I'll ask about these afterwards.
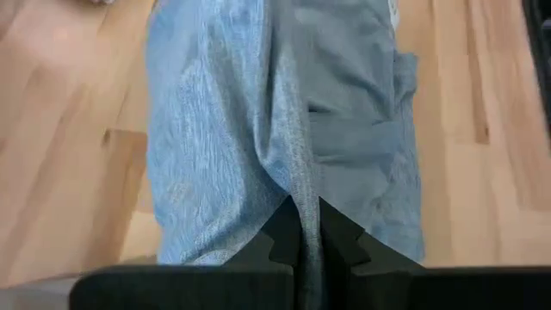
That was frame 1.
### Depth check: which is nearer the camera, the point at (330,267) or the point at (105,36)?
point at (330,267)

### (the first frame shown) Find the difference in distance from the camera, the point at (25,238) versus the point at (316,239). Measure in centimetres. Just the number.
15

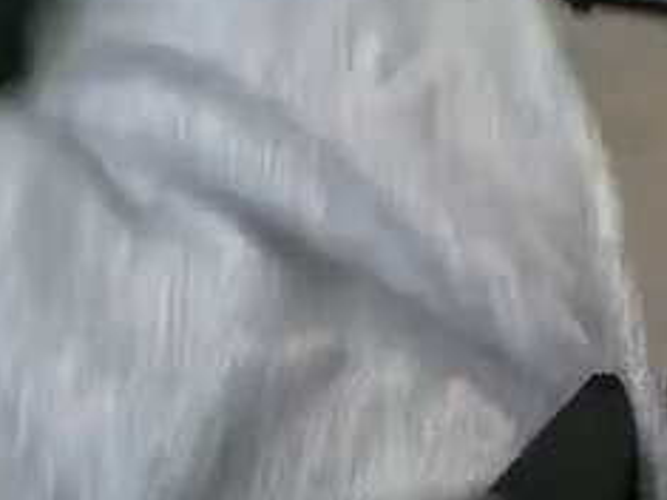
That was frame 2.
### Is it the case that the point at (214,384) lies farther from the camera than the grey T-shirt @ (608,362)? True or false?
True

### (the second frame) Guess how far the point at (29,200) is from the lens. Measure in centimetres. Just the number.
19

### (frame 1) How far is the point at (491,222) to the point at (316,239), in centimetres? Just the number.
25

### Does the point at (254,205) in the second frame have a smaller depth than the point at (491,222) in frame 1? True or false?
True

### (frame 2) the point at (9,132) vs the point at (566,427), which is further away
point at (9,132)

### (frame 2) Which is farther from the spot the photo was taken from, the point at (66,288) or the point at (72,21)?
point at (72,21)

